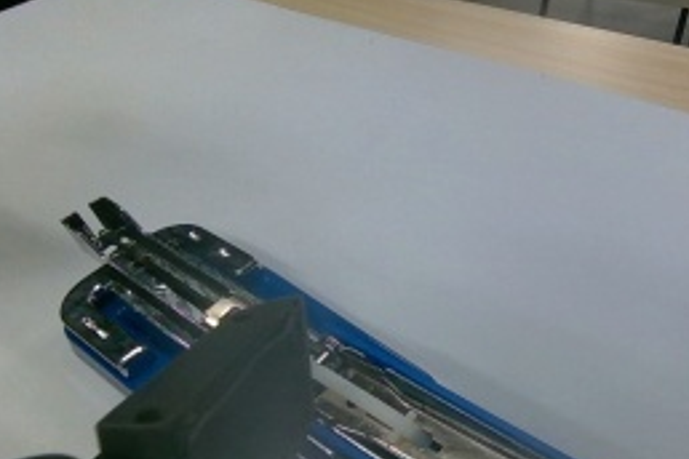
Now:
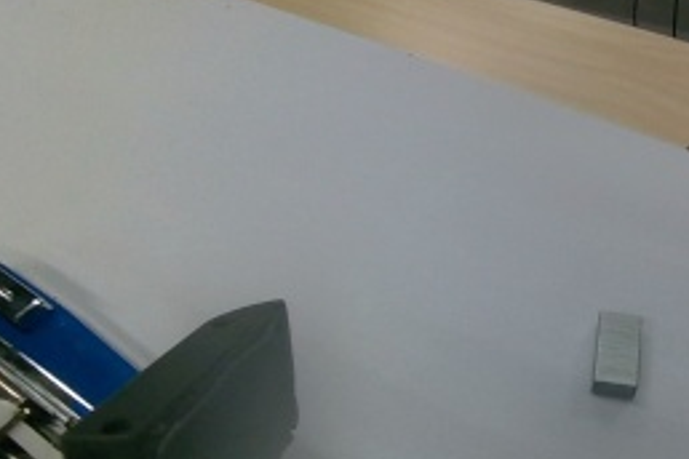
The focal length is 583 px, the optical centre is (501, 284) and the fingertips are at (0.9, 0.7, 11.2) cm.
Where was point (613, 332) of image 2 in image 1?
out of view
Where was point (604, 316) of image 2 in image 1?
out of view
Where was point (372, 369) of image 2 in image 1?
[559, 324]
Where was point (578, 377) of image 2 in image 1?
out of view
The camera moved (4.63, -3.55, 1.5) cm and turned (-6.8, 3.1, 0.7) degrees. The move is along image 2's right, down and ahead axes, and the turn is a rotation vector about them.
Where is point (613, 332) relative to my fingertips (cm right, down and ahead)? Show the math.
Match in image 1: out of view, so can't triangulate
Depth by eye ≈ 17.4 cm
Right of the camera = (x - centre x) × depth / focal length = (613 - 501) × 17.4 / 583 = 3.3 cm
Down from the camera = (y - centre y) × depth / focal length = (332 - 284) × 17.4 / 583 = 1.4 cm
Offset = (right, down, depth) - fingertips = (3.3, 1.4, 17.4) - (0.9, 0.7, 11.2) = (2.4, 0.7, 6.2) cm
Between the fingers? no
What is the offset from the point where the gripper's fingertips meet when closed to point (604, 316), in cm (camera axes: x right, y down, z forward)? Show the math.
Match in image 1: out of view, so can't triangulate
Depth by eye ≈ 17.6 cm
Right of the camera = (x - centre x) × depth / focal length = (604 - 501) × 17.6 / 583 = 3.1 cm
Down from the camera = (y - centre y) × depth / focal length = (316 - 284) × 17.6 / 583 = 1.0 cm
Offset = (right, down, depth) - fingertips = (3.1, 1.0, 17.6) - (0.9, 0.7, 11.2) = (2.2, 0.3, 6.4) cm
Between the fingers? no
